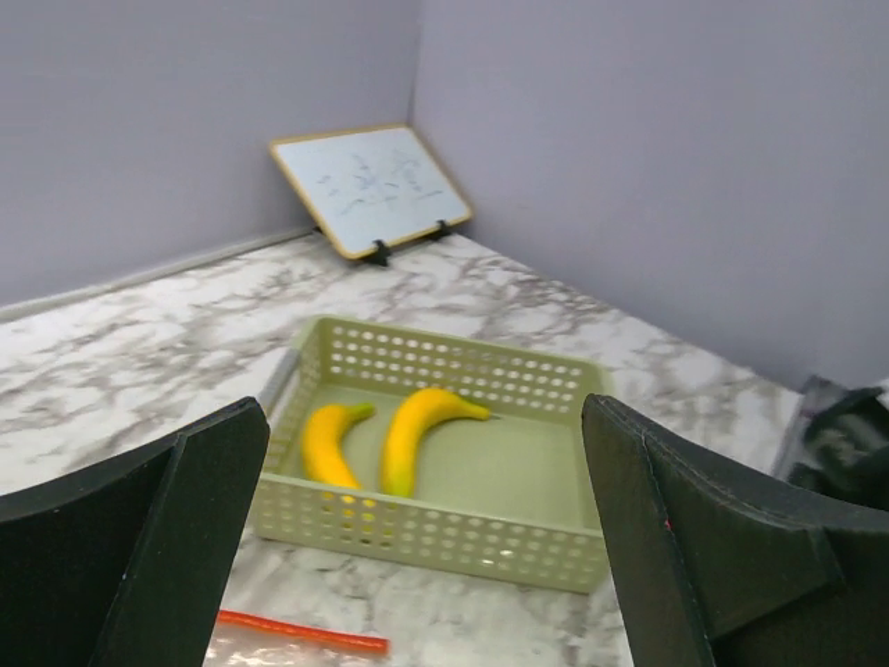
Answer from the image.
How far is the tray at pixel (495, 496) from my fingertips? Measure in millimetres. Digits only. 355
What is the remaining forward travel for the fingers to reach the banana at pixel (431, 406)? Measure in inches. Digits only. 8.0
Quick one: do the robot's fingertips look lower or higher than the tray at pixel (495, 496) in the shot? higher
